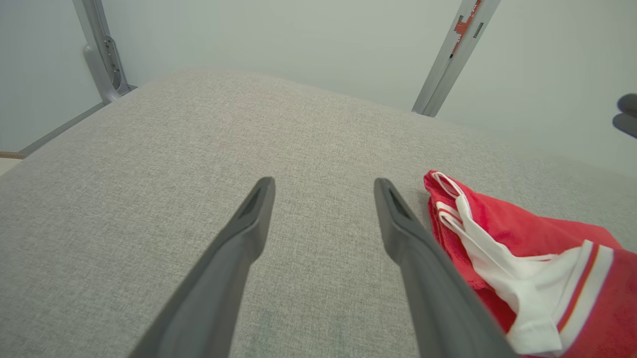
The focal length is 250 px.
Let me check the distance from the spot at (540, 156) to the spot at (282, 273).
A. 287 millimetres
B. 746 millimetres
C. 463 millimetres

C

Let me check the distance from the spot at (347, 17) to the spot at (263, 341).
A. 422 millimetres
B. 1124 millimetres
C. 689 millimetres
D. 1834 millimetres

C

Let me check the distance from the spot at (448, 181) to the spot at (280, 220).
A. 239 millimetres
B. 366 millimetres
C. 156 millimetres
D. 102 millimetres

C

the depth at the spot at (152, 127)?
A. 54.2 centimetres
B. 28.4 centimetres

B

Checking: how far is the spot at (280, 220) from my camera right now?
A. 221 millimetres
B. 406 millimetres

A

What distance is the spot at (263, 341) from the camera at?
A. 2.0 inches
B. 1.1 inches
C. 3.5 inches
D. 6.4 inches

D

